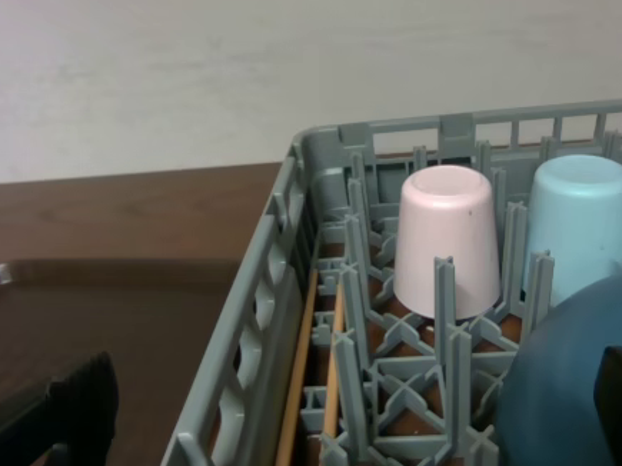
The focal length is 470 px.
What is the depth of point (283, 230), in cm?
32.3
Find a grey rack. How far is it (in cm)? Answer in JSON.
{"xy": [333, 199], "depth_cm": 45.9}
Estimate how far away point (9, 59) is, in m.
0.590
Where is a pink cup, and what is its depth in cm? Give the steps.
Location: (445, 229)
Endpoints: (398, 242), (496, 242)
Size in pixels = 496 - 398 = 98 px
True size: about 6.3 cm
Depth = focal length * true size / size in pixels = 470 * 6.3 / 98 = 30.2 cm
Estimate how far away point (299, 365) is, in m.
0.288
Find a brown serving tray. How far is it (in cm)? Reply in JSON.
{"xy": [32, 315], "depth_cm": 39.8}
